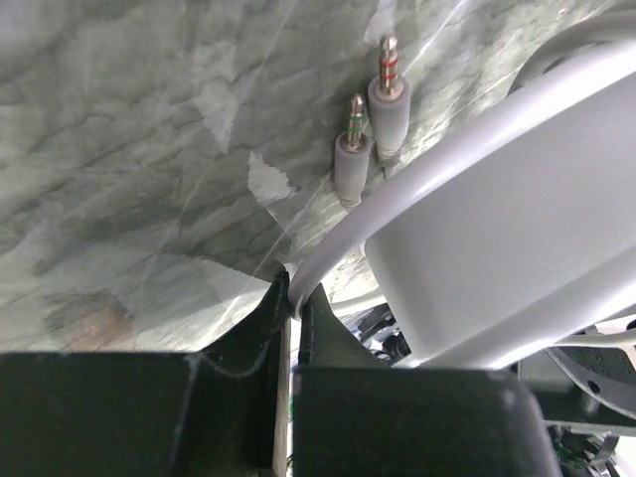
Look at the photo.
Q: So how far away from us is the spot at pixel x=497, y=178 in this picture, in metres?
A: 0.089 metres
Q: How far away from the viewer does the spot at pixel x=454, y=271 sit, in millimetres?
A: 101 millimetres
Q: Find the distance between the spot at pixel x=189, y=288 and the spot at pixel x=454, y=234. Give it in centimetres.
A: 7.4 centimetres
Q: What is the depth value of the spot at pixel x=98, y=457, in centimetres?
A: 2.8 centimetres
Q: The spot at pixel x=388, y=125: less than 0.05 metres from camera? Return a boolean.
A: false
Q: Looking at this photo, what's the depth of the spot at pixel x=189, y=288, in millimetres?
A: 112 millimetres
